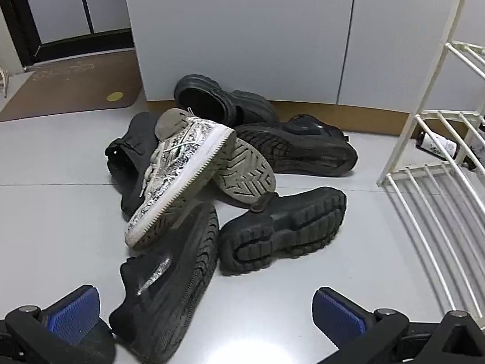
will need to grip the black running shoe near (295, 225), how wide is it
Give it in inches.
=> roughly 5.0 inches
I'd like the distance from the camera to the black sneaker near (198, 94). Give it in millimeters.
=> Close to 727 millimeters.
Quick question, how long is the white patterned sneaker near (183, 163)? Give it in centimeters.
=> Looks like 25.5 centimeters.
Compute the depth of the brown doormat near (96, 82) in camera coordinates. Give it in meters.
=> Approximately 1.105 meters.
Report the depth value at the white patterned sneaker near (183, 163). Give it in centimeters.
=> The white patterned sneaker near (183, 163) sits about 60.1 centimeters away.
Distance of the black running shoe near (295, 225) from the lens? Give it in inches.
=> Depth: 22.6 inches.
